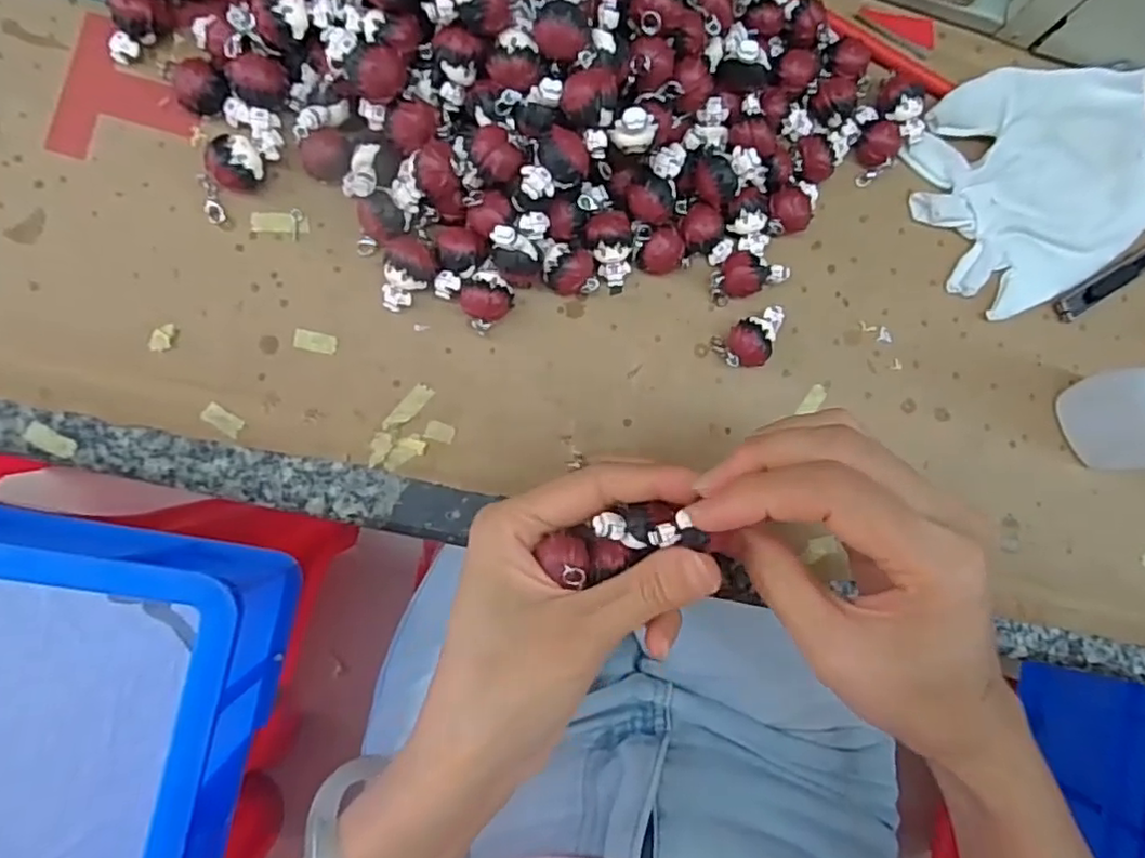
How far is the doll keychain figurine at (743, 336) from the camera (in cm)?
29.8
